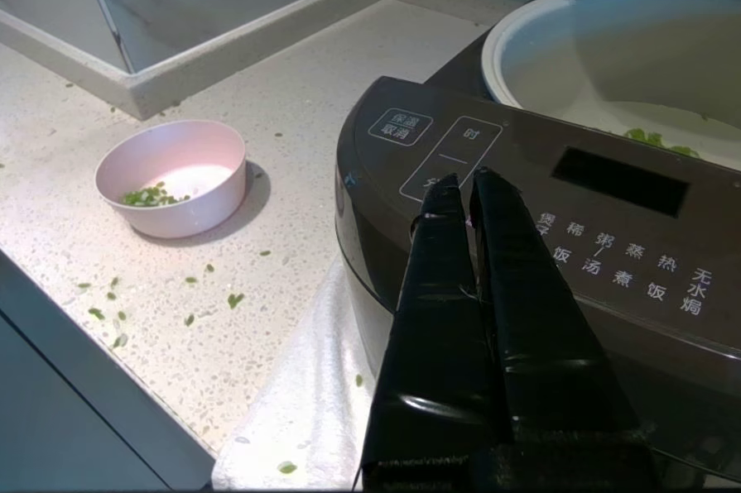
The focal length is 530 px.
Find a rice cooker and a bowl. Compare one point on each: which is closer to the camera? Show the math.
Rice cooker: at (715, 122), depth ~ 40.5 cm
Bowl: at (185, 154), depth ~ 48.9 cm
Comparison: 40.5 < 48.9
Closer to the camera: rice cooker
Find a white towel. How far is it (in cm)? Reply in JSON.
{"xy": [300, 431], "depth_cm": 31.3}
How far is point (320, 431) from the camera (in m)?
0.312
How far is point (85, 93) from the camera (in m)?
0.602
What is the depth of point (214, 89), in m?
0.604
